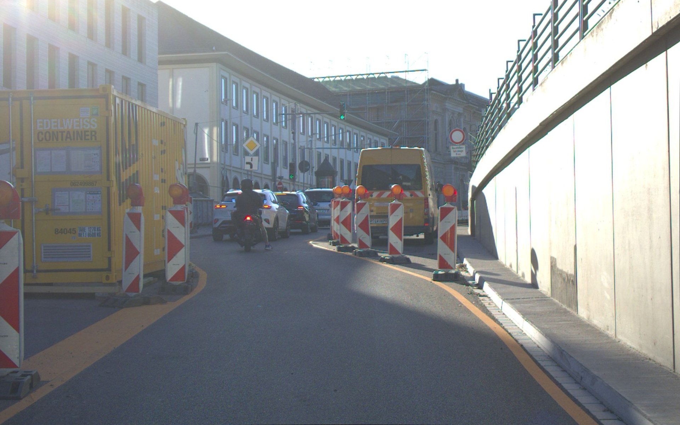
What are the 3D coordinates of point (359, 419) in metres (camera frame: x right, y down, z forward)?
(0.15, 1.39, 8.03)

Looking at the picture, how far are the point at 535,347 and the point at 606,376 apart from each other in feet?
8.58

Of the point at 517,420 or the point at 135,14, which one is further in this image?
the point at 135,14

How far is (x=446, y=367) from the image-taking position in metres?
10.4

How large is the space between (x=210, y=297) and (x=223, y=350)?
5210 mm

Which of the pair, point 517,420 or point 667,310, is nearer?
point 517,420

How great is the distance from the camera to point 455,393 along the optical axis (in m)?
9.11

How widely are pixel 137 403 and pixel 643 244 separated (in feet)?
14.3

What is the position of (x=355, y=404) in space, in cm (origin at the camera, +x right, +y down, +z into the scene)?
(13, 138, 857)

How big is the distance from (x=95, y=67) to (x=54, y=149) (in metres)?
43.2

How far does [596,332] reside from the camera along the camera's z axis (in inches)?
461

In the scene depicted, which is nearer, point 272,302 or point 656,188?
point 656,188

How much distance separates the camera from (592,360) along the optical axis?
993 cm

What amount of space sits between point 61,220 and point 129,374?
669 centimetres

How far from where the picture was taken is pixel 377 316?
14.4 m

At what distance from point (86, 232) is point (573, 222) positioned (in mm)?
6442

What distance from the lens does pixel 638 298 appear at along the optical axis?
33.7 ft

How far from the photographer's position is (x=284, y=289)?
1785cm

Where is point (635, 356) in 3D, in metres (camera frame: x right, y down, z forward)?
(2.47, 1.22, 10.05)

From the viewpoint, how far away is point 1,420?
7.97 m

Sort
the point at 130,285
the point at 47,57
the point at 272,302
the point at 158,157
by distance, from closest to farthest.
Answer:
1. the point at 130,285
2. the point at 272,302
3. the point at 158,157
4. the point at 47,57

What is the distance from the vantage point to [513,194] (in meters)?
21.4

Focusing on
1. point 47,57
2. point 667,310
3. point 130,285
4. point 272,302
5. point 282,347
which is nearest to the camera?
point 667,310
